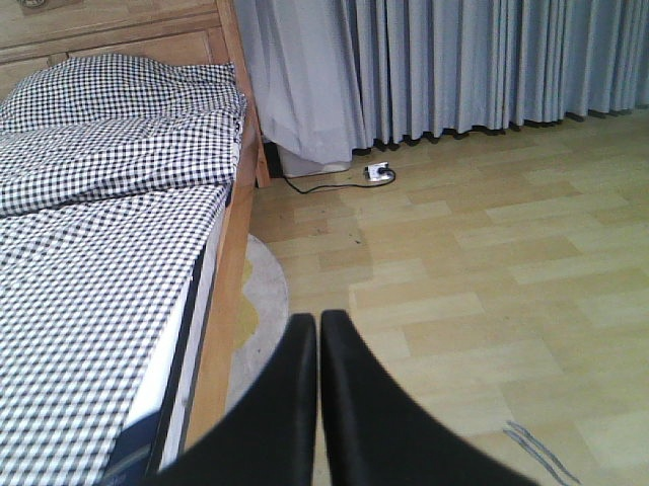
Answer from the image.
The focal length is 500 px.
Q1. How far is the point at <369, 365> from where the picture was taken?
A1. It's about 92 millimetres away.

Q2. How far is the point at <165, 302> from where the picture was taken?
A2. It's about 893 millimetres away.

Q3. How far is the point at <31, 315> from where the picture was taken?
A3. It's about 908 millimetres away.

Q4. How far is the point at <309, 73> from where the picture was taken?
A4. It's about 2243 millimetres away.

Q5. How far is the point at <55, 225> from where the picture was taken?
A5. It's about 1103 millimetres away.

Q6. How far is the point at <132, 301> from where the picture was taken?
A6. It's about 907 millimetres away.

